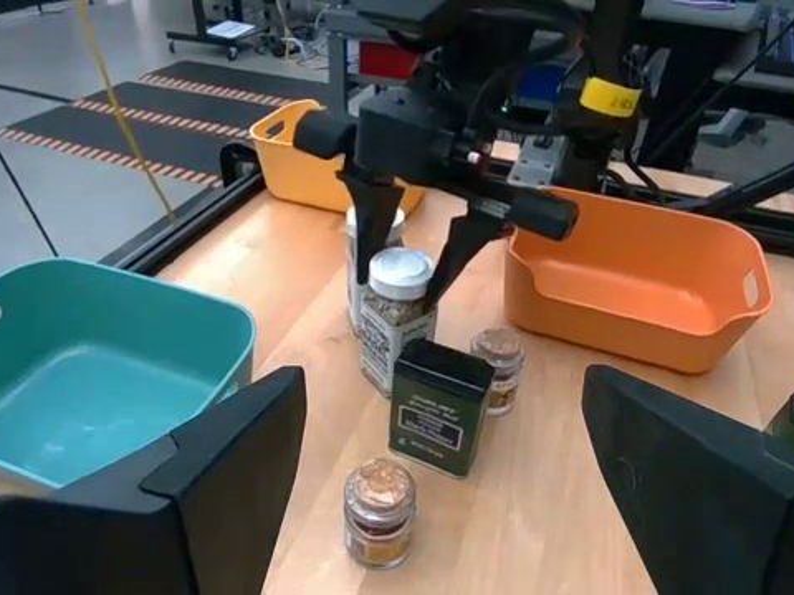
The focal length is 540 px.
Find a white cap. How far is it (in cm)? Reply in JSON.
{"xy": [402, 265], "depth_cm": 36.3}
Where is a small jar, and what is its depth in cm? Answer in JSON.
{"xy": [379, 485], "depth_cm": 28.6}
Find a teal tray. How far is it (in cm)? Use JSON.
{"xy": [48, 374], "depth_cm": 40.9}
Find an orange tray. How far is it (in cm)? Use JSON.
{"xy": [647, 288], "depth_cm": 52.6}
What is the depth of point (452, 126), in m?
0.28
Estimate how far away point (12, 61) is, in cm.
372.2
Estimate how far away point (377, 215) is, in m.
0.35
